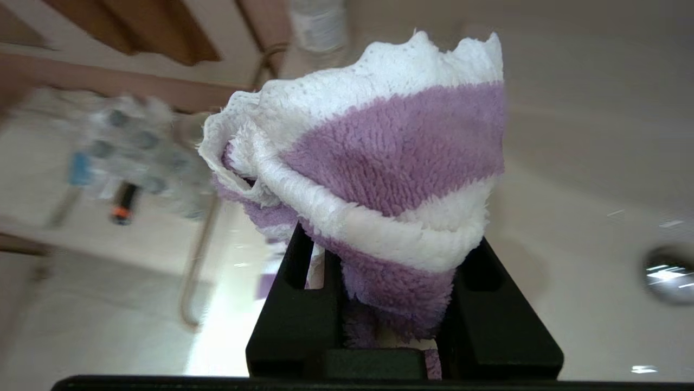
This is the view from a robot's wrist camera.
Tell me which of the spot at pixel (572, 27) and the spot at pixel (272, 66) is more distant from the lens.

spot at pixel (272, 66)

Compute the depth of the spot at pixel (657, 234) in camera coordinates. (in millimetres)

419

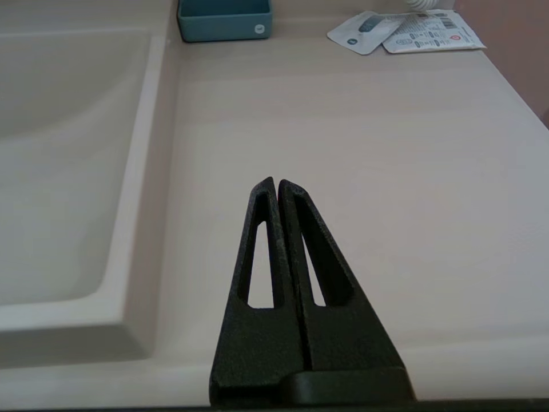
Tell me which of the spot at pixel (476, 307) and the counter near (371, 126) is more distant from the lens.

counter near (371, 126)

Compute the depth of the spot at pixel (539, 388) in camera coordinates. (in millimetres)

233

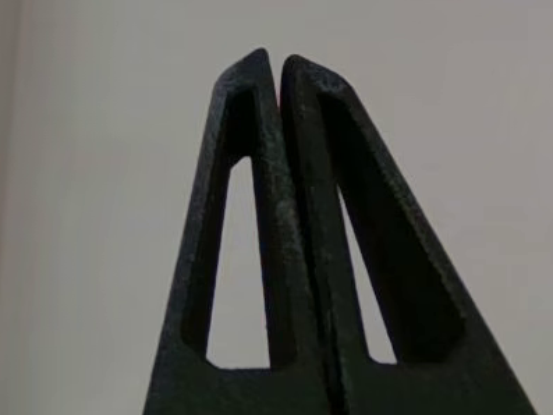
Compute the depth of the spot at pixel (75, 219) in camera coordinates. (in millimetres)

292

